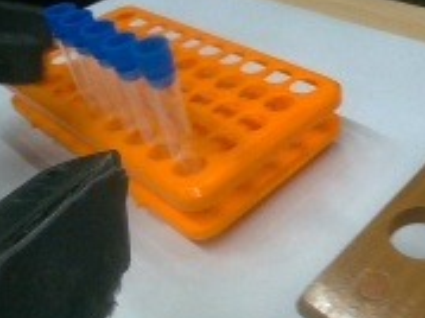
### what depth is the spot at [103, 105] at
The depth of the spot at [103, 105] is 32.3 centimetres.

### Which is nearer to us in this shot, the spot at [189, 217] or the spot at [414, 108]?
In this photo, of the spot at [189, 217] and the spot at [414, 108], the one closer to the camera is the spot at [189, 217].

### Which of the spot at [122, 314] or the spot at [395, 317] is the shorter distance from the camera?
Of the two, the spot at [122, 314] and the spot at [395, 317], the one nearest the camera is the spot at [395, 317].

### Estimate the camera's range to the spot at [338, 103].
Measured from the camera, the spot at [338, 103] is 30.4 centimetres away.

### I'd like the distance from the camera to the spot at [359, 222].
The picture puts the spot at [359, 222] at a depth of 28.2 centimetres.

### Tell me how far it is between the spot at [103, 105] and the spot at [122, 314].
Straight-line distance, the spot at [103, 105] to the spot at [122, 314]: 12.1 centimetres.

